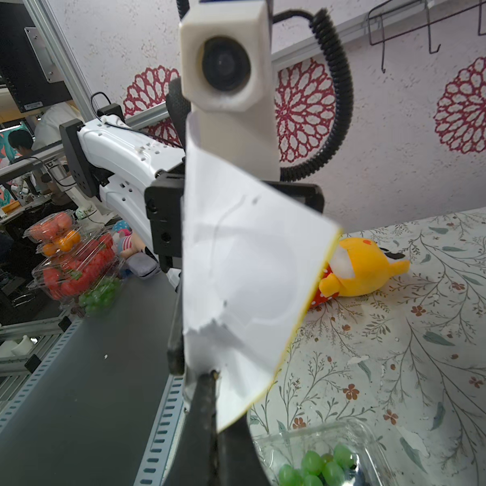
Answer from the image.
Query: To grab the yellow toy, do I steer left or right?
Result: Right!
Query: Along the approach direction, how far is the yellow toy past the fingertips? [m]
Result: 0.300 meters forward.
